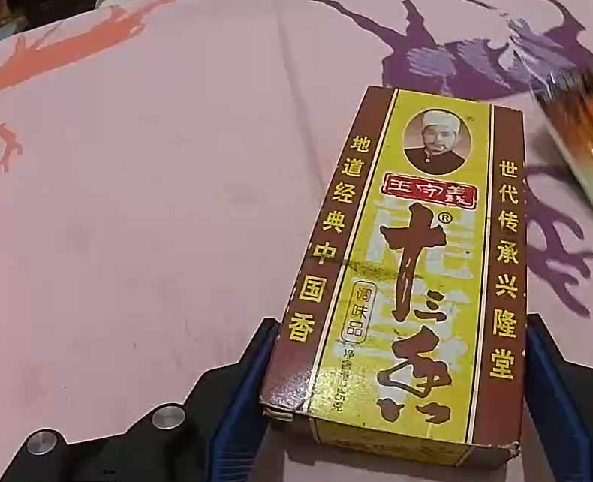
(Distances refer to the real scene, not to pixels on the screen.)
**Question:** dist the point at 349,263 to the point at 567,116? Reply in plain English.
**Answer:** A string stretched from the point at 349,263 to the point at 567,116 would measure 0.118 m.

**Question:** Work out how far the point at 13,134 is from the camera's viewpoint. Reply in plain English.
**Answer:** In this image, the depth of the point at 13,134 is roughly 0.221 m.

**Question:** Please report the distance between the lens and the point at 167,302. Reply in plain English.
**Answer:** The depth of the point at 167,302 is 0.148 m.

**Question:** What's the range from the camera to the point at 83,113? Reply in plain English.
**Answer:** Seen from the camera, the point at 83,113 lies at a depth of 0.220 m.

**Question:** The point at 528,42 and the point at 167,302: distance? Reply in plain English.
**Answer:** Measured point to point, the point at 528,42 and the point at 167,302 are 0.232 m apart.

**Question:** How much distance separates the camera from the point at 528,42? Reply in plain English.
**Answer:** In this image, the depth of the point at 528,42 is roughly 0.223 m.

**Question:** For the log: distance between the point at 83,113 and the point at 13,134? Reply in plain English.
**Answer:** The segment joining the point at 83,113 and the point at 13,134 has a length of 0.050 m.

